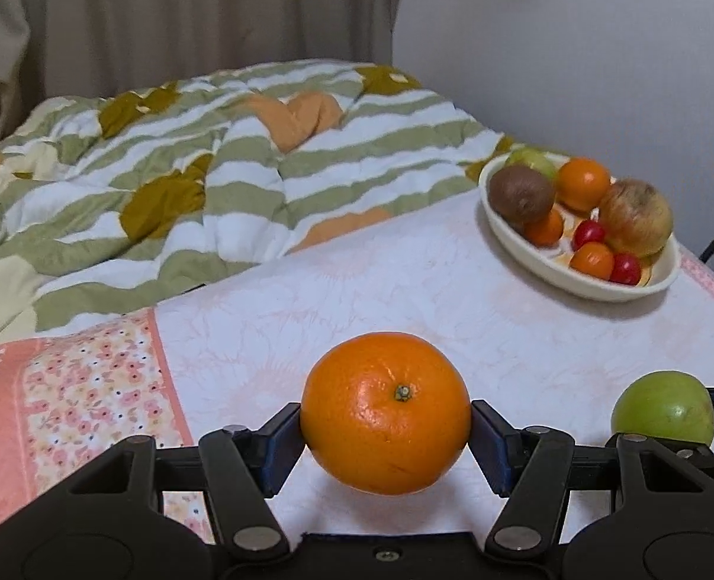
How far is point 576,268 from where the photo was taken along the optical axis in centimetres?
30.6

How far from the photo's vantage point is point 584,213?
15.61 inches

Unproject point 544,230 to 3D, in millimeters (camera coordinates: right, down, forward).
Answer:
(152, -50, 338)

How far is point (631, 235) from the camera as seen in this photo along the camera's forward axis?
1.064ft

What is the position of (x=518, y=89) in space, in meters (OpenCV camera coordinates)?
(0.393, -0.507, 0.974)

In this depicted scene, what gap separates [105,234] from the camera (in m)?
0.597

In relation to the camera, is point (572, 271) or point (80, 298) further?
point (80, 298)

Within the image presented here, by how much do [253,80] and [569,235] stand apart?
97.8 centimetres

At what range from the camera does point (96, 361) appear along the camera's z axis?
0.834ft

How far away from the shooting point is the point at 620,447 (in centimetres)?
8.6

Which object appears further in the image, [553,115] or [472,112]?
[472,112]

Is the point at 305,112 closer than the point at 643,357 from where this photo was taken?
No

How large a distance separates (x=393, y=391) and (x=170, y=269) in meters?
0.460

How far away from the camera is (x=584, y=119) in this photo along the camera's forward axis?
848 mm

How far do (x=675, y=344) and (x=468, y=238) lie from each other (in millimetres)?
201

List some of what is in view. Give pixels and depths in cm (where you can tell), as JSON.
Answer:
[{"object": "cream oval dish", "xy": [529, 247]}, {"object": "rumpled green-striped quilt", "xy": [151, 176], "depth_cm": 72.3}]

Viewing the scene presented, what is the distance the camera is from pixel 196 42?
1119 mm

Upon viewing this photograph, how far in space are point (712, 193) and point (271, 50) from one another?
1298mm
